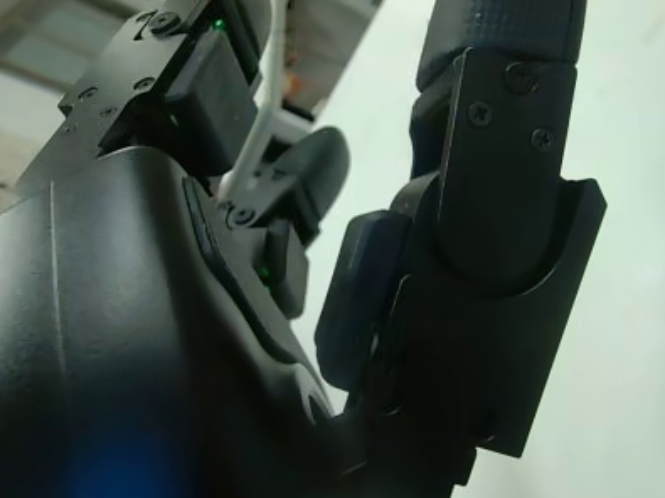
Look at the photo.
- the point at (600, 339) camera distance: 210 millimetres
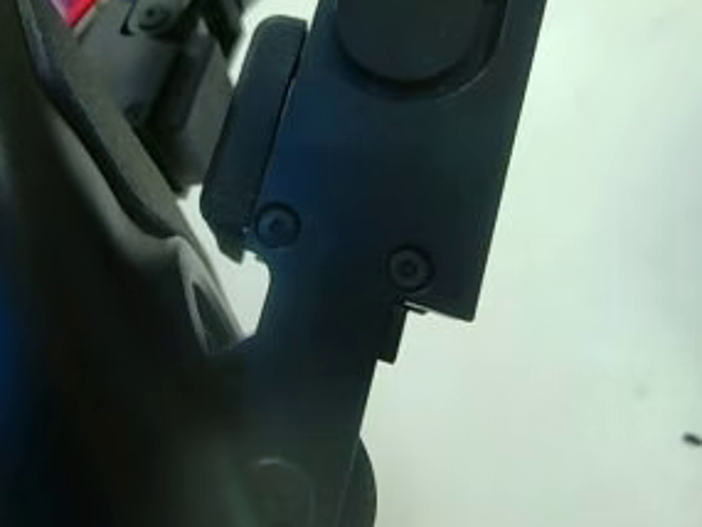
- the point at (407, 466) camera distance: 248 millimetres
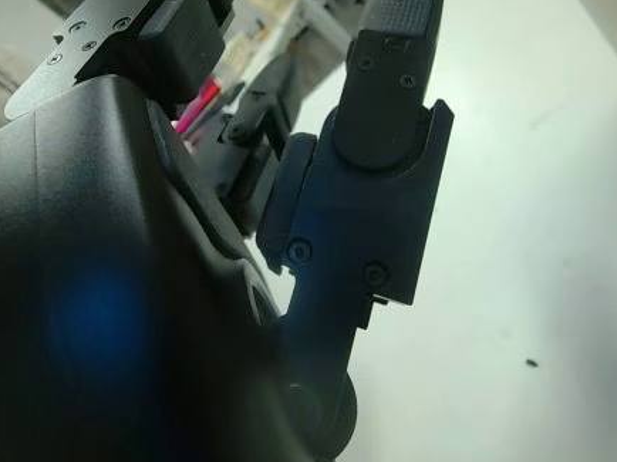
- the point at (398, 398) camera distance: 214 millimetres
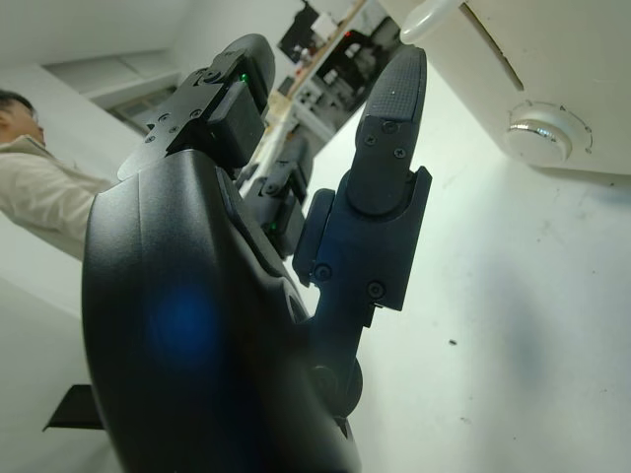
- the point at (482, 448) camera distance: 132 millimetres
